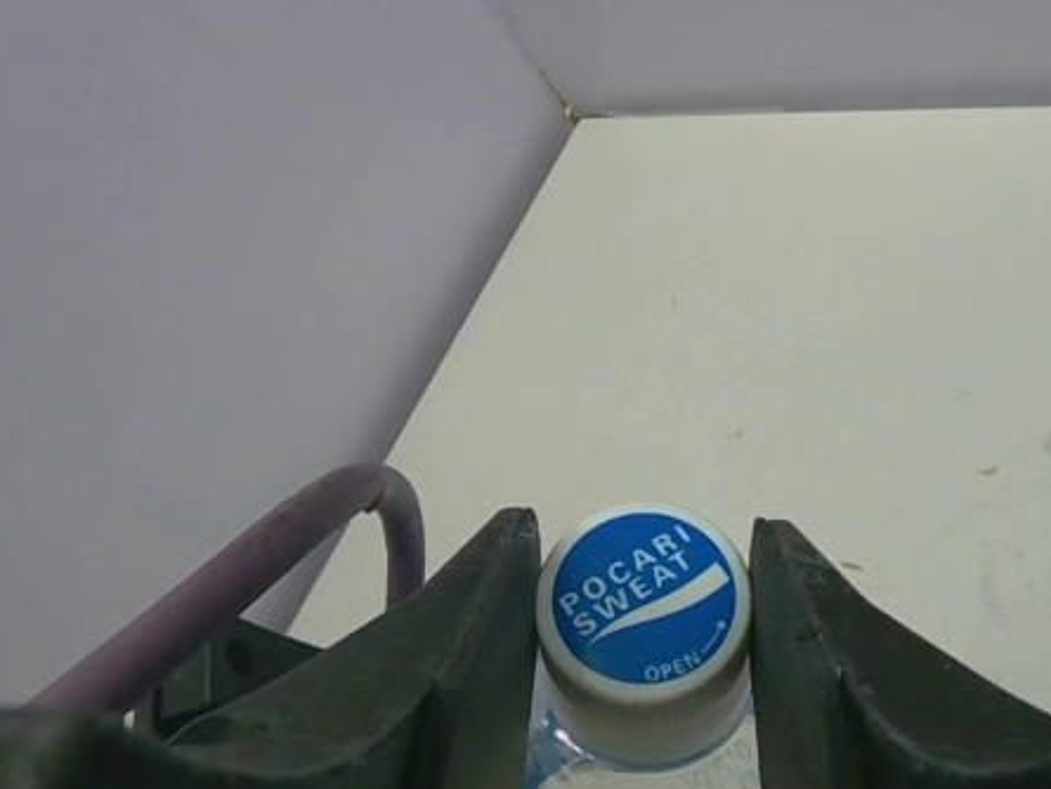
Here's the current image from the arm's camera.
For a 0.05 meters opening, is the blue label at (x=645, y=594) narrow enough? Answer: yes
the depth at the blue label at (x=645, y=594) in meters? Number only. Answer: 0.13
